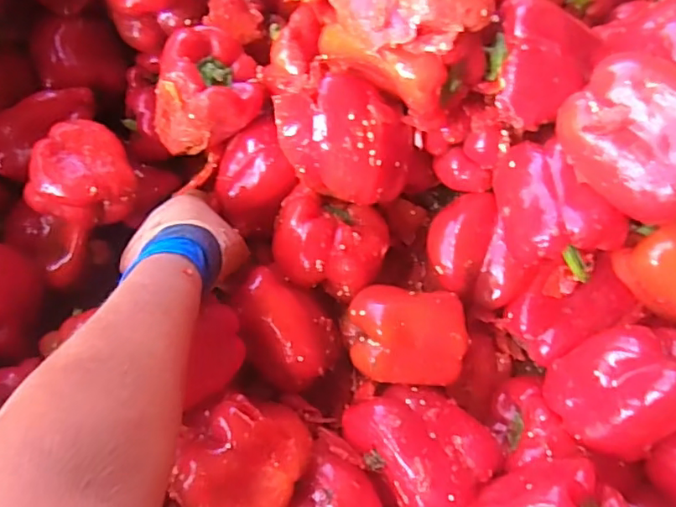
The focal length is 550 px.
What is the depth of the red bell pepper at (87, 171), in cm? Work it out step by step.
Endpoints: (25, 185), (137, 185)
Real span ~ 9.7 cm
Span in pixels = 137 - 25 = 112 px
Distance = focal length * real span / span in pixels = 550 * 9.7 / 112 = 47.6 cm
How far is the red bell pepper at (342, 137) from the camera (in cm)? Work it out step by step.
Endpoints: (277, 137), (411, 137)
Real span ~ 10.9 cm
Span in pixels = 411 - 277 = 134 px
Distance = focal length * real span / span in pixels = 550 * 10.9 / 134 = 44.7 cm
